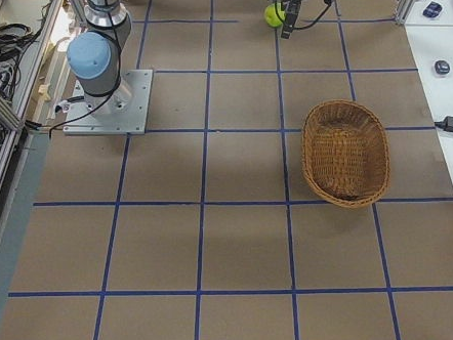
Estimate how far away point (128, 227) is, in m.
1.031
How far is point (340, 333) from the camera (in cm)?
89.8
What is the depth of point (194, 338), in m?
0.895
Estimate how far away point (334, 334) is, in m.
0.896
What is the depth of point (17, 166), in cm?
203.6
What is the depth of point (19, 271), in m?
0.975
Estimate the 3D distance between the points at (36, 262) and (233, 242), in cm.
51.4
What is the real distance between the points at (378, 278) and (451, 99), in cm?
73.6
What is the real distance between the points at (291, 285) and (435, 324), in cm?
34.9
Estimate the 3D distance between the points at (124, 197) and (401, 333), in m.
0.793
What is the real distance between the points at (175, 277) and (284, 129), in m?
0.537
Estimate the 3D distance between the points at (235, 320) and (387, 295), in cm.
38.2
